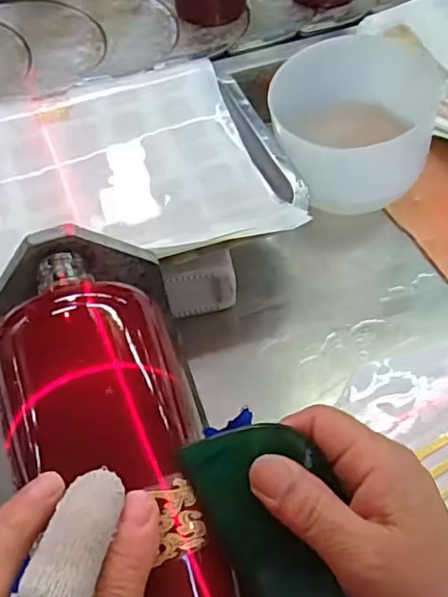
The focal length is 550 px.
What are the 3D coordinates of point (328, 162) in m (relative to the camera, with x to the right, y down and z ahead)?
(0.075, -0.097, 0.393)

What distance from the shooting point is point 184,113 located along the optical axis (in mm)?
448

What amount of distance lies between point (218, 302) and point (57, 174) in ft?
0.515

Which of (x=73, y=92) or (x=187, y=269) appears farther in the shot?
(x=73, y=92)

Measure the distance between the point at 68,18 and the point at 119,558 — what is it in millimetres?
574

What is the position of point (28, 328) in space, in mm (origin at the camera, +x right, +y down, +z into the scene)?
(-88, 14, 248)

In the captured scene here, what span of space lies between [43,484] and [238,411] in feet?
0.545

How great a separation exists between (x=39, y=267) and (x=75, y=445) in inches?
4.08

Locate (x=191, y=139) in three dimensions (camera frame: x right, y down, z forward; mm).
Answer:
(-26, -125, 434)

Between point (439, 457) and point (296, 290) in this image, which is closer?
point (439, 457)

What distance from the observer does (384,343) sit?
37.2 cm

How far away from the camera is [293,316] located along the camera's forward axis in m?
0.400

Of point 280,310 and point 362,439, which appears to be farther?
point 280,310

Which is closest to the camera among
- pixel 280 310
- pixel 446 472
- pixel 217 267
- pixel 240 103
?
pixel 446 472

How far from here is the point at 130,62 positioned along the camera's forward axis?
1.784 feet

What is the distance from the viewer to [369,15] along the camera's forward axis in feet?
1.828

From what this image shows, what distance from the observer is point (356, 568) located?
8.02 inches

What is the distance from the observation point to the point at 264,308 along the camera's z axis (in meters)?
0.405

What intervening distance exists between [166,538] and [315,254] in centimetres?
26.3

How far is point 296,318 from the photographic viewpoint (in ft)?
1.309

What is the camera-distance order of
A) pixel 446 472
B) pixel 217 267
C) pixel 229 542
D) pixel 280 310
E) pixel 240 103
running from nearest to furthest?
1. pixel 229 542
2. pixel 446 472
3. pixel 217 267
4. pixel 280 310
5. pixel 240 103

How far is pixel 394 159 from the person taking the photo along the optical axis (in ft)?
1.327

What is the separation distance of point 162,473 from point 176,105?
1.069 ft
